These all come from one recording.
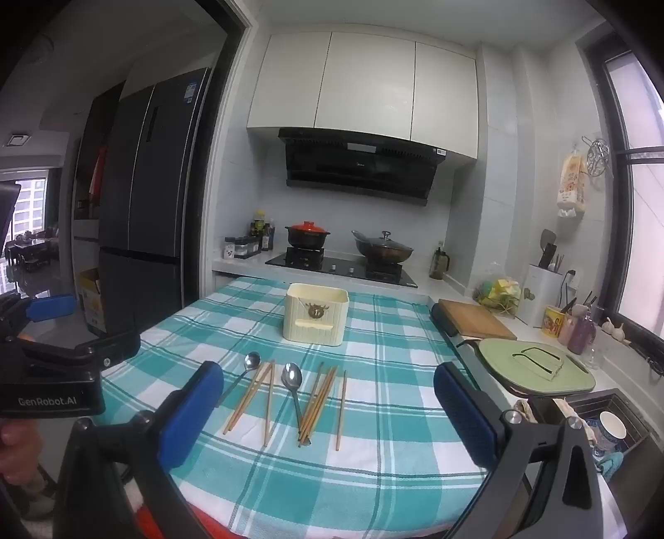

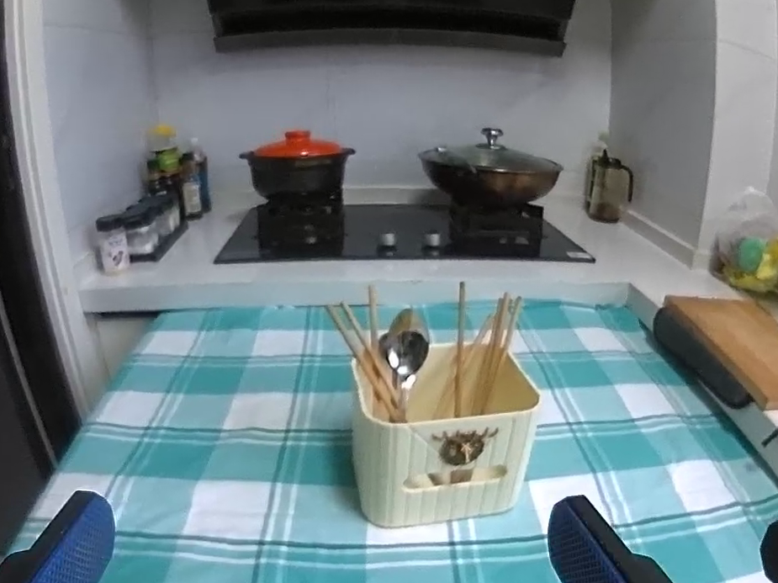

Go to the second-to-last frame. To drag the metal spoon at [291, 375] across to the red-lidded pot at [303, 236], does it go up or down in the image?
up

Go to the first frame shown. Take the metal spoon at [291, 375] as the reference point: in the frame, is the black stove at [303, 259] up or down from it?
up

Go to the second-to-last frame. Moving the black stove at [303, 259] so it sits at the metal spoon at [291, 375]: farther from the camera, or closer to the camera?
closer

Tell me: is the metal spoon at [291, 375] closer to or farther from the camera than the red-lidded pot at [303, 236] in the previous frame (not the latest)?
closer

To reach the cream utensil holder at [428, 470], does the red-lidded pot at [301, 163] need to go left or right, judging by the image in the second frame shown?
right

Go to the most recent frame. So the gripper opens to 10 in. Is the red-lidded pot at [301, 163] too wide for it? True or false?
false

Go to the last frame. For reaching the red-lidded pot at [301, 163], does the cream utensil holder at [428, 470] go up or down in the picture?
up

